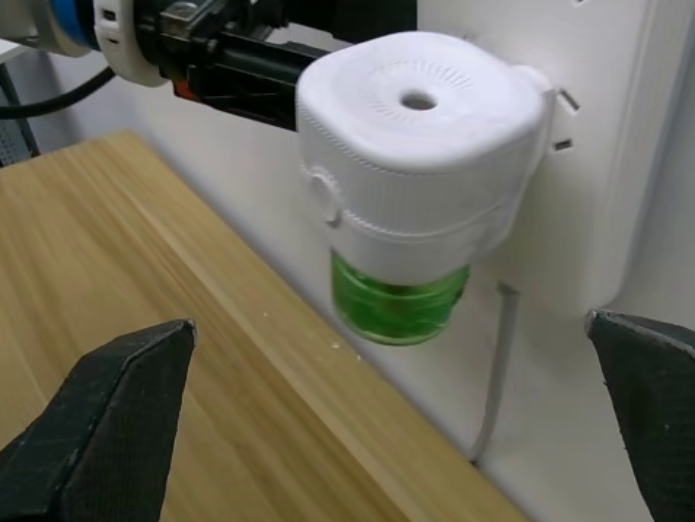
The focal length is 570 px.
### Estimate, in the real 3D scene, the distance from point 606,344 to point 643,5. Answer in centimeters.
7.9 cm.

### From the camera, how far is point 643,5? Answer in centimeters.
12.7 cm.

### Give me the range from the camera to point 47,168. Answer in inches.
24.6 in.

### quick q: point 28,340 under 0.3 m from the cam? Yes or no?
No.

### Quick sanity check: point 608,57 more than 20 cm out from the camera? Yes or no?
No.

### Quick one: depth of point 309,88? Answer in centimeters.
13.1 cm.

